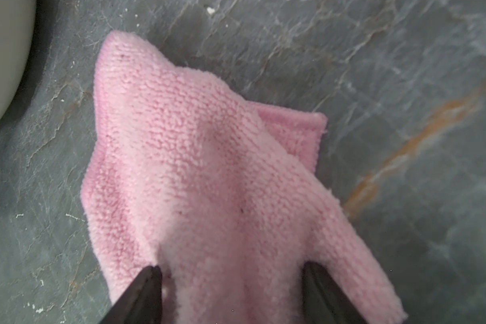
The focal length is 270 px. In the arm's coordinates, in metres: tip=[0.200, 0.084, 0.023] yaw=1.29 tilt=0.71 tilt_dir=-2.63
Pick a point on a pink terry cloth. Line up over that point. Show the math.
Pink terry cloth: at (206, 200)
Going straight down, the gripper lands at: (234, 278)
Gap right in the picture ≈ -0.007 m
Gap up in the picture ≈ 0.027 m
Picture right, in the arm's axes = (cos(yaw), sin(yaw)) = (cos(1.29), sin(1.29)) = (0.277, 0.961)
Picture up, in the arm's axes = (-sin(yaw), cos(yaw)) = (-0.961, 0.277)
Move = gap right × picture right + gap up × picture up = -0.007 × (0.277, 0.961) + 0.027 × (-0.961, 0.277) = (-0.028, 0.001) m
Target = tip + move = (0.200, 0.084) + (-0.028, 0.001) = (0.172, 0.085) m
Distance to move = √((-0.028)² + 0.001²) = 0.028 m
Lined up before the move (within 0.02 m)? 0.028 ≥ 0.02, so no
